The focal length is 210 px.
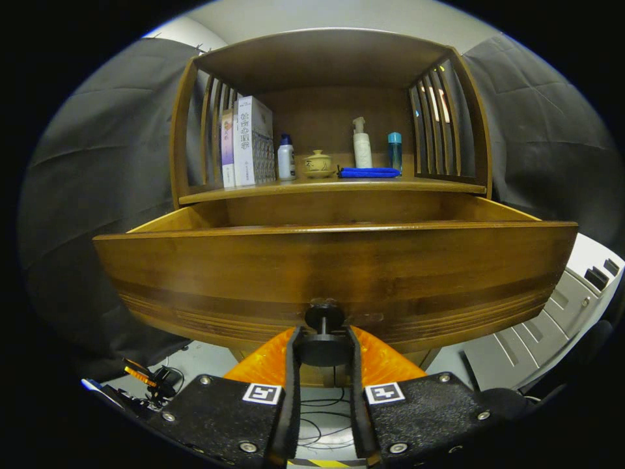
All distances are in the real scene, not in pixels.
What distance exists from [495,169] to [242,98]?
1.114 m

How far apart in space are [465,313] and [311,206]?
0.345 meters

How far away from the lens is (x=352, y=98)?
52.6cm

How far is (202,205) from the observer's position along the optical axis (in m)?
0.361

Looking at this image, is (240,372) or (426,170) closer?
(240,372)

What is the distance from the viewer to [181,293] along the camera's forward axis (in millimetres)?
166

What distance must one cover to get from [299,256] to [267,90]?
0.695 metres

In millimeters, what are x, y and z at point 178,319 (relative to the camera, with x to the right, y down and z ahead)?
(-145, 101, 177)

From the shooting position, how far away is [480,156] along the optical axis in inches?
9.71

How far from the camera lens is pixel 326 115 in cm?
55.8

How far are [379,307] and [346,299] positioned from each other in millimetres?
29

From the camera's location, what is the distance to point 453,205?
13.43 inches

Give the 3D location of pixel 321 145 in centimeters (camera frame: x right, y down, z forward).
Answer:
(2.5, -30.8, 59.4)

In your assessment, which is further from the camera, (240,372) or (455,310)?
(455,310)

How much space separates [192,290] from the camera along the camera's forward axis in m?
0.163

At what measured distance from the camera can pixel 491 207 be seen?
0.223 m

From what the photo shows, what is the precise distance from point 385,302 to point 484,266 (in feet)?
0.303

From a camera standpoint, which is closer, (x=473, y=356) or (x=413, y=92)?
(x=413, y=92)

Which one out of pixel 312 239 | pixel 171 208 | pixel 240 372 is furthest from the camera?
pixel 171 208

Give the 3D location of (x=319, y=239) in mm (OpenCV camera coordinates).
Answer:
(5, 4, 135)

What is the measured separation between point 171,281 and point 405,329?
21.8 cm

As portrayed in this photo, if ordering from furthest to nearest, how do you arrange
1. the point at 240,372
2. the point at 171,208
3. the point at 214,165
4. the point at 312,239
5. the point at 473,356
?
the point at 171,208, the point at 473,356, the point at 214,165, the point at 312,239, the point at 240,372

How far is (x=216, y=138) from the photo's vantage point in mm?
430
